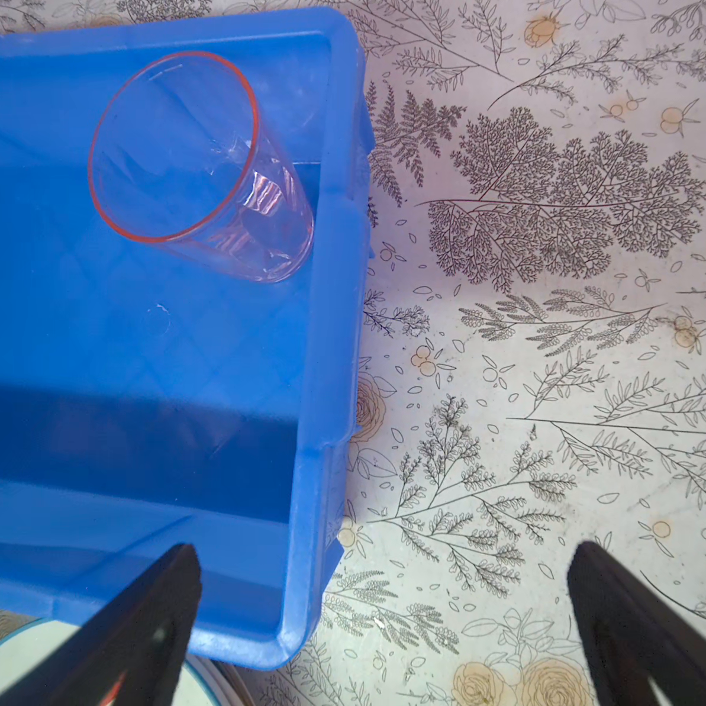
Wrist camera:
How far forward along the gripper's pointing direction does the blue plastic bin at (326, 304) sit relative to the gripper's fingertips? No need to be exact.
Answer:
3 inches
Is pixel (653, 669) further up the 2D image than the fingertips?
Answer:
no
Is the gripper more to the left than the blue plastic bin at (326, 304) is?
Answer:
no
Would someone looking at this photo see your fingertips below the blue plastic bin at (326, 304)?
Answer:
yes
